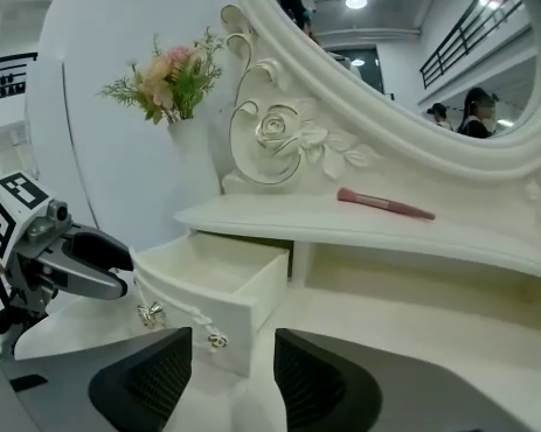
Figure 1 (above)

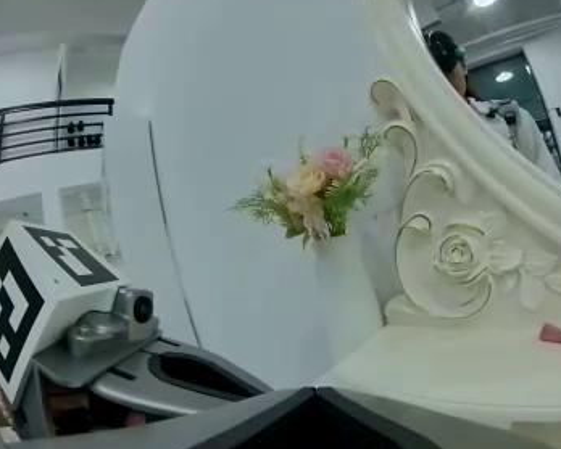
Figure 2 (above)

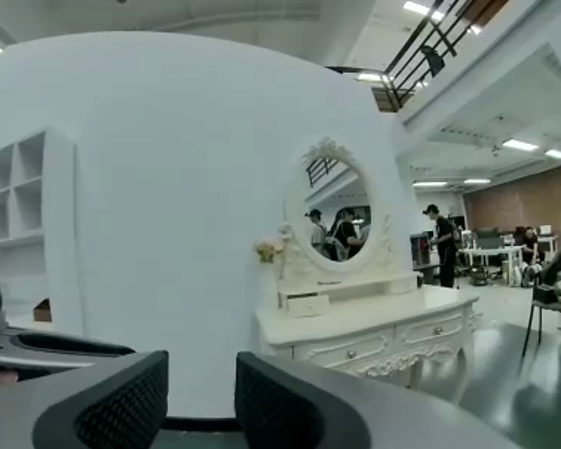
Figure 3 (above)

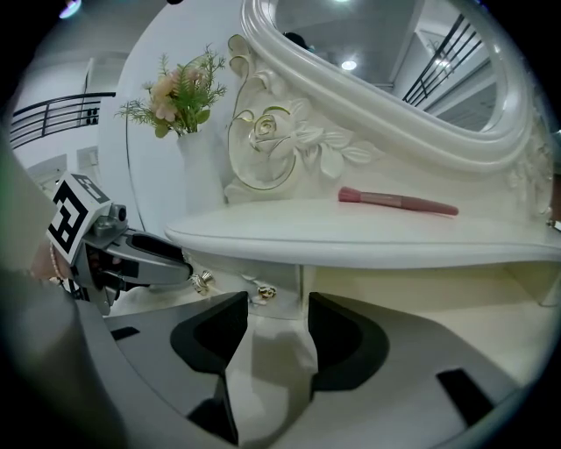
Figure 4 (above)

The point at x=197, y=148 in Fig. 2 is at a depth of 82 centimetres.
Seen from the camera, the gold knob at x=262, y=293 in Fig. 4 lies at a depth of 10 centimetres.
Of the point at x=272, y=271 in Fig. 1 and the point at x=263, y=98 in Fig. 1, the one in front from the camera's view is the point at x=272, y=271 in Fig. 1.
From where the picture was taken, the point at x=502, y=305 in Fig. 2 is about 19 centimetres away.
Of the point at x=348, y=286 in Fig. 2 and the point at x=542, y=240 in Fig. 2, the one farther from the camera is the point at x=348, y=286 in Fig. 2.
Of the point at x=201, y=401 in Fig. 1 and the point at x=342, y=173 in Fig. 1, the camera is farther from the point at x=342, y=173 in Fig. 1.
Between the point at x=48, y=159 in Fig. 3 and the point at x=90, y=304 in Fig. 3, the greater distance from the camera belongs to the point at x=90, y=304 in Fig. 3.
